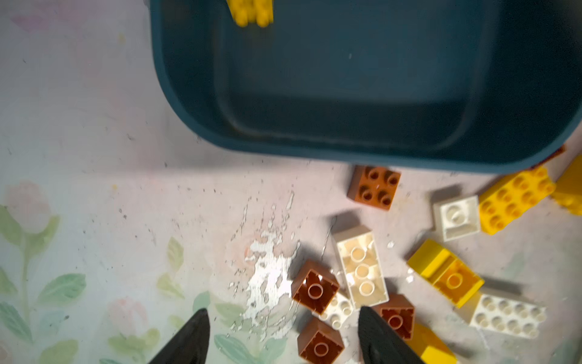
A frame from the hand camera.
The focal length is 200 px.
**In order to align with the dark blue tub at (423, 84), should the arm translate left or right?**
right

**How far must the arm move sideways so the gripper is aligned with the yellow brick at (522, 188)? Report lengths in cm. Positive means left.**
-21.0

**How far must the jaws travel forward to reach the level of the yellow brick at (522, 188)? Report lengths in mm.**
98

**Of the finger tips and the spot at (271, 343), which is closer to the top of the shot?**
the finger tips

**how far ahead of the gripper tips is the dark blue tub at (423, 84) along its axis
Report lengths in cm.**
12.9

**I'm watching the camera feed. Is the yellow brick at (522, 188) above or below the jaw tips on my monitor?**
above

